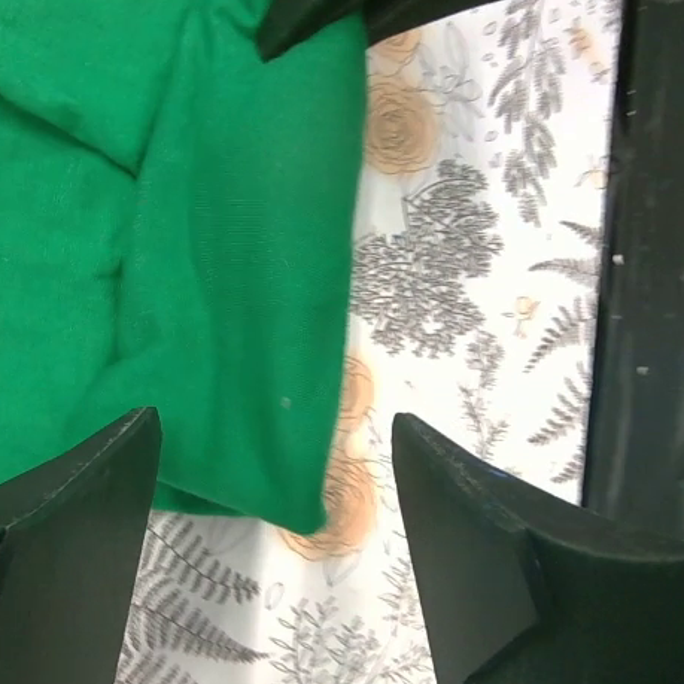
**Teleop check — nudging the hand 0.17 metres forward, would it still be short of the cloth @ (84, 210)? Answer yes or no.**
No

**If I wanted my jaws lined up with the cloth @ (84, 210), how far would I slide sideways in meters?**
0.060 metres left

